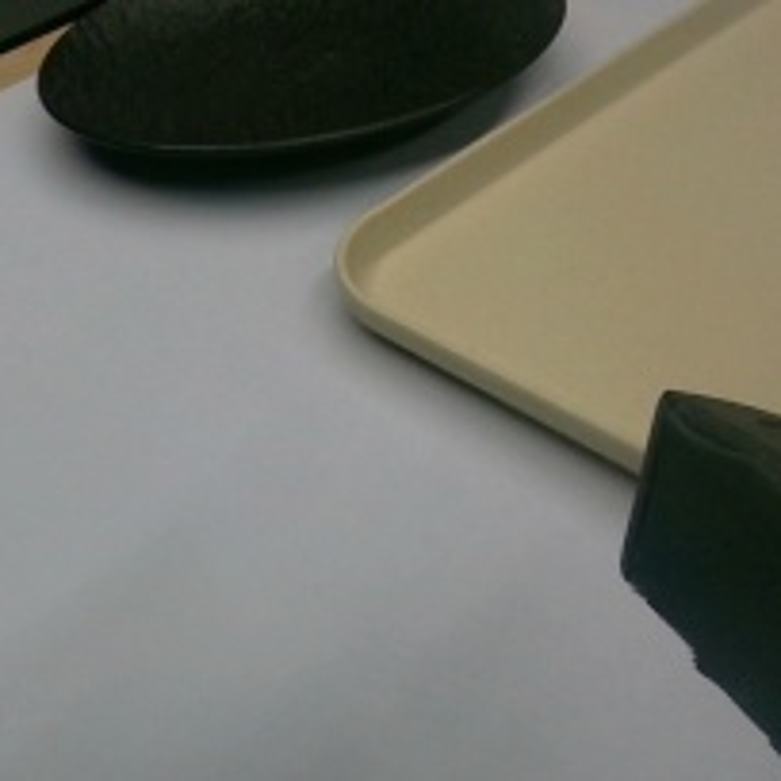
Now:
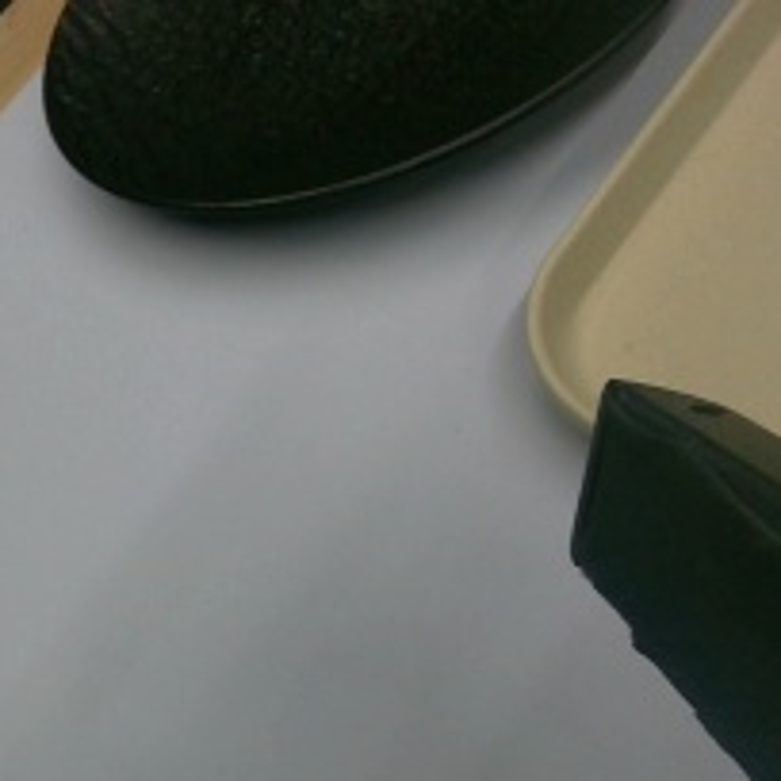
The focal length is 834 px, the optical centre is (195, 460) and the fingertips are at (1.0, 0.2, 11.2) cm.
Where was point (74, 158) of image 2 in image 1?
[55, 107]
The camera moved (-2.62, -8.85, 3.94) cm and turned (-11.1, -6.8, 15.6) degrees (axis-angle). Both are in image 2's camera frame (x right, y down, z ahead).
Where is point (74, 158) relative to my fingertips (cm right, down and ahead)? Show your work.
Match in image 1: (55, 107)
Lens distortion: small
Without the rotation = (55, 107) rotated by (11.1, 6.8, -15.6) degrees = (25, -47)
Disparity in y = -47 - 158 = -205 px
Pixels from centre = -47 - 460 = -507 px
Depth = (focal length * move down - pixels from centre * move ahead) / disparity = (834 * (-8.85) - (-507) * 3.94) / (-205) = (-7380.9 - (-1997.58)) / (-205) = -5383.32 / (-205) = 26.3 cm
Right of the camera = (x - centre x) * depth / focal length = (74 - 195) * 26.3 / 834 = -3.8 cm
Down from the camera = (y - centre y) * depth / focal length = (158 - 460) * 26.3 / 834 = -9.5 cm
Offset = (right, down, depth) - fingertips = (-3.8, -9.5, 26.3) - (1.0, 0.2, 11.2) = (-4.8, -9.7, 15.1) cm
Between the fingers? no
